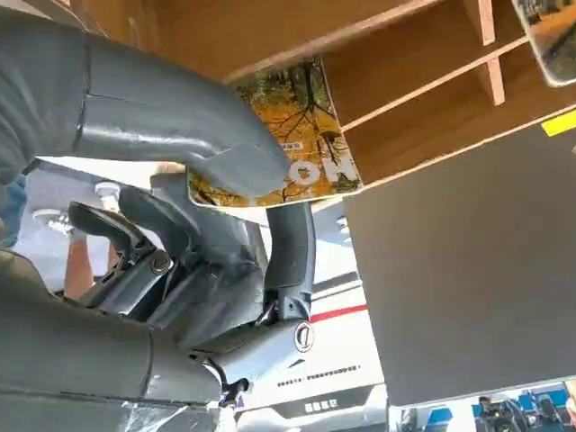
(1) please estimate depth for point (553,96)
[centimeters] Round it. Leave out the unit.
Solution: 14
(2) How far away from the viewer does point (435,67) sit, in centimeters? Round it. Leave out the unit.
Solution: 14
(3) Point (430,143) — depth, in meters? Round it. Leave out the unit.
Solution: 0.16
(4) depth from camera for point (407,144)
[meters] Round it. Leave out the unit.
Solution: 0.17
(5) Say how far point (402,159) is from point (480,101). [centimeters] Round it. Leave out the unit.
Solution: 4
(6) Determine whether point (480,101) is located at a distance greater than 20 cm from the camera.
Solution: no
